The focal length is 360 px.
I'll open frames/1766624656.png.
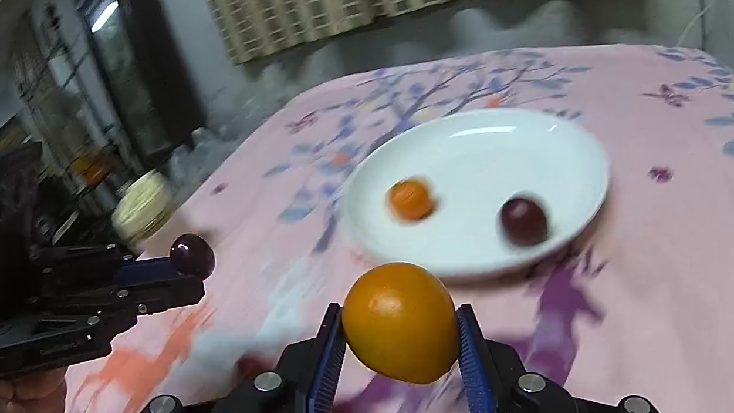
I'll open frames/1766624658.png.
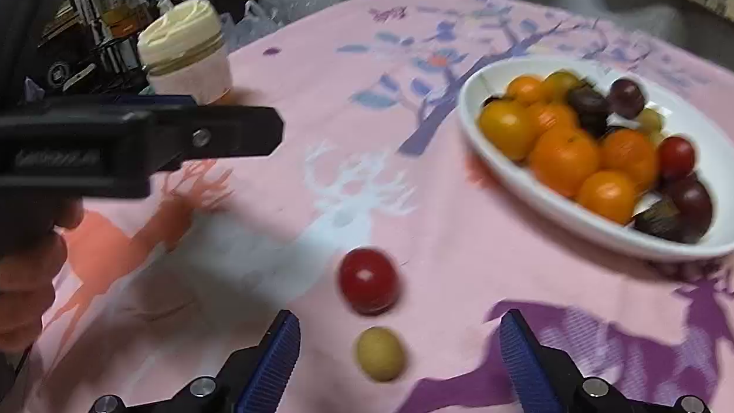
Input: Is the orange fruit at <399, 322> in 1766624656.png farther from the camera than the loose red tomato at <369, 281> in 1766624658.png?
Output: No
